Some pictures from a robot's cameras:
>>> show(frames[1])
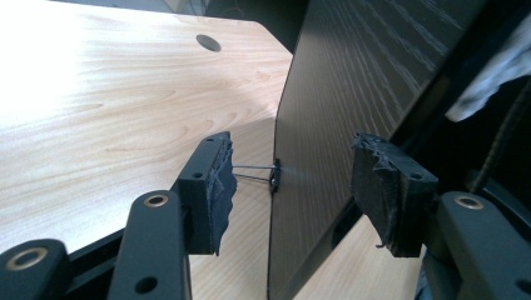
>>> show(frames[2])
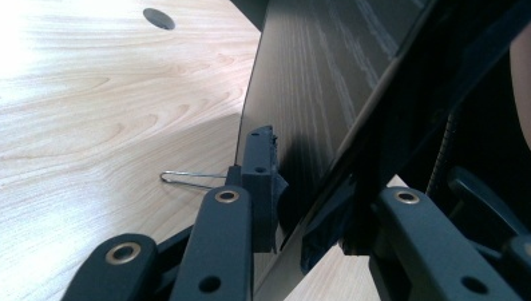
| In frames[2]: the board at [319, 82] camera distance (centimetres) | 8.1 |
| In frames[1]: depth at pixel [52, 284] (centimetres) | 5.0 |
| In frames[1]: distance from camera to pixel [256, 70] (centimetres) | 52.7 |
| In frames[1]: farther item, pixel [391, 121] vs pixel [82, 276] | pixel [391, 121] |
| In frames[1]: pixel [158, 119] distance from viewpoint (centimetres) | 32.2 |
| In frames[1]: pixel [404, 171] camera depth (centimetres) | 7.5 |
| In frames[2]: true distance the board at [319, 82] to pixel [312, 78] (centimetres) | 0.9 |
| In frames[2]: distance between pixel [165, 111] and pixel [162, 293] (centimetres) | 30.3 |
